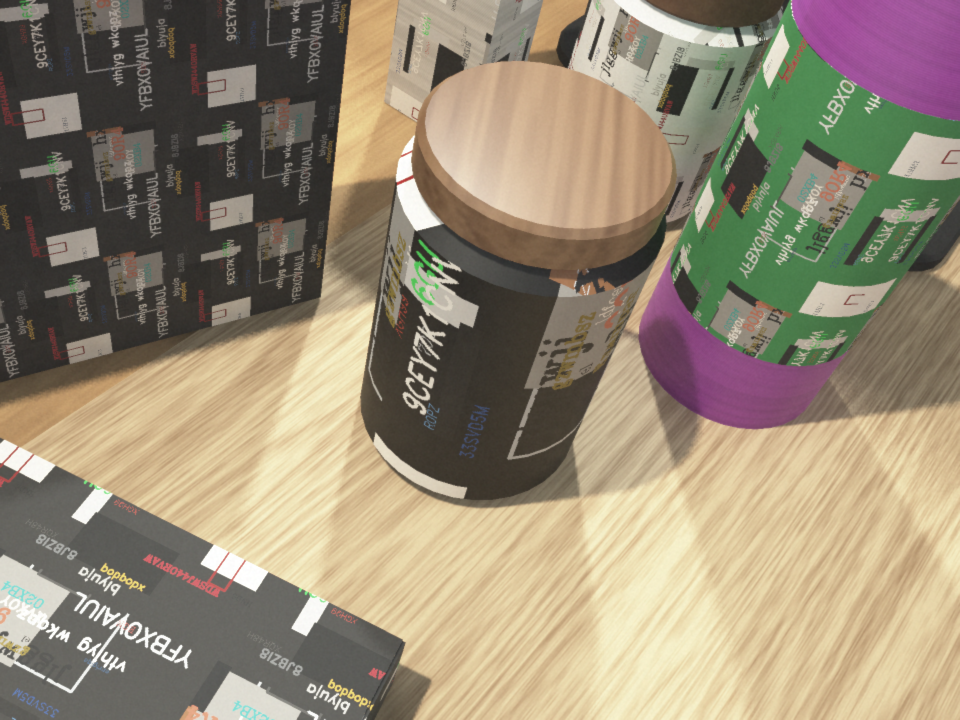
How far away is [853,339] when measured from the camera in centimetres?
37.0

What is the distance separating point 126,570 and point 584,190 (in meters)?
0.161

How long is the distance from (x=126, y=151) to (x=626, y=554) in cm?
20.6

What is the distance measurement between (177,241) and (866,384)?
0.278 meters

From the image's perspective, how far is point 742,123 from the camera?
1.095 feet

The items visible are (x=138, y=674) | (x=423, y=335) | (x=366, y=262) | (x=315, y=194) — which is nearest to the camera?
(x=138, y=674)

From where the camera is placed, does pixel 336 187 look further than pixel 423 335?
Yes

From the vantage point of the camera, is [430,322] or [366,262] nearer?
[430,322]

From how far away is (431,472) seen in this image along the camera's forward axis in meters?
0.341

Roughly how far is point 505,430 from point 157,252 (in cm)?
12.9

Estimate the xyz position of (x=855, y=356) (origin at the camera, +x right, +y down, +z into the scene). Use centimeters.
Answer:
(15.8, -0.1, 43.6)

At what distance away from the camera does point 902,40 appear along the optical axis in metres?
0.273

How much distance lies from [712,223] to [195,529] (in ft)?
0.655

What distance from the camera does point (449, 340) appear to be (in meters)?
0.292

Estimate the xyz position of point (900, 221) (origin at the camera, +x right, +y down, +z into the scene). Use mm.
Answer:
(128, -42, 315)

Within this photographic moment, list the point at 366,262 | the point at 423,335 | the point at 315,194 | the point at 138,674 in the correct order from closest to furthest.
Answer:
1. the point at 138,674
2. the point at 423,335
3. the point at 315,194
4. the point at 366,262

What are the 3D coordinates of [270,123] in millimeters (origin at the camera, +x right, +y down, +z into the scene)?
(-65, -73, 321)

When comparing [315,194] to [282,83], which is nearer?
[282,83]

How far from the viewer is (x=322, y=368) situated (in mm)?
380

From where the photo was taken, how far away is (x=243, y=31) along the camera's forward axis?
29.1cm

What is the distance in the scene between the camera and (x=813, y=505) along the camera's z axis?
0.383 metres

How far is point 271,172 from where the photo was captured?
0.337 m

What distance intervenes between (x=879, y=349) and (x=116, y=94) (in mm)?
320
